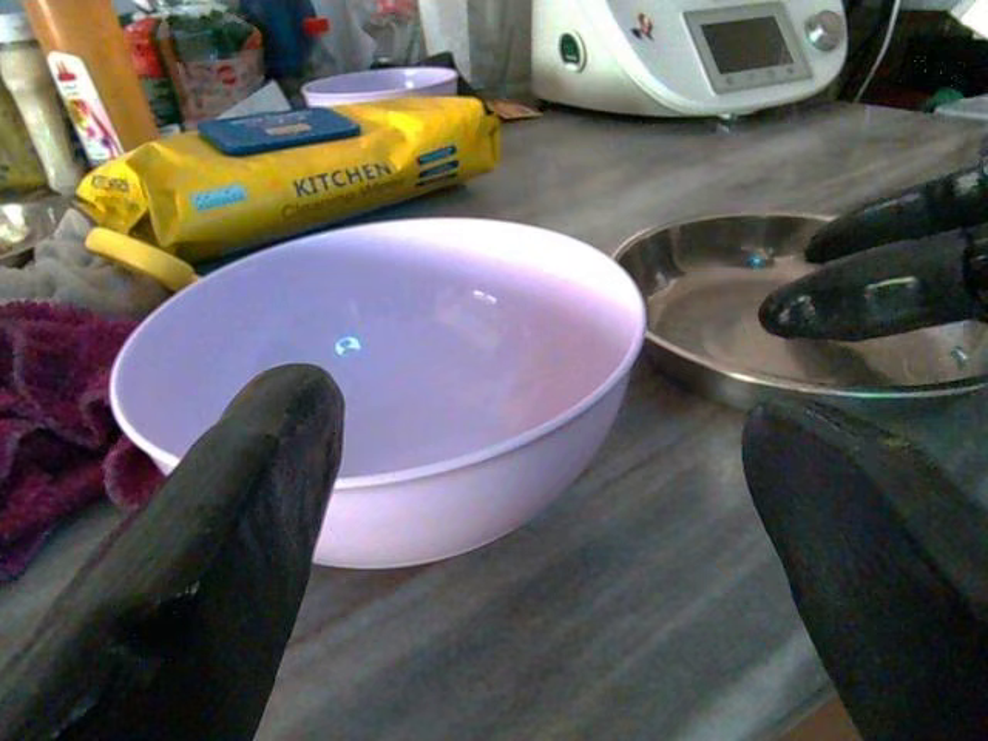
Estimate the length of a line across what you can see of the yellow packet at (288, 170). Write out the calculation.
Physical size: about 25.2 cm
Edge pixels: (97, 223), (492, 114)
Size in the image = sqrt((492 - 97)^2 + (223 - 114)^2) = 410 px
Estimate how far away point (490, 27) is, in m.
0.687
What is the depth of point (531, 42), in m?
0.705
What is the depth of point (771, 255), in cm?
29.3
